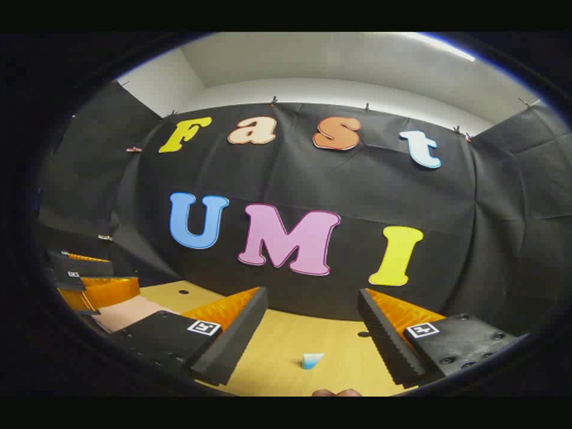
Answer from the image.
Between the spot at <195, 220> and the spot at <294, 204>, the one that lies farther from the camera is the spot at <195, 220>.
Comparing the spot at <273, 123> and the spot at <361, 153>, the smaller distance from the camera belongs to the spot at <361, 153>.
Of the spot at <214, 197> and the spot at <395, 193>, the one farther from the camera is the spot at <214, 197>.
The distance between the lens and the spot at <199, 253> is 0.775 metres.
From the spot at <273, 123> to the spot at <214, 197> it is 0.480 metres.
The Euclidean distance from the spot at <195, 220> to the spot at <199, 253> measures 0.178 metres.
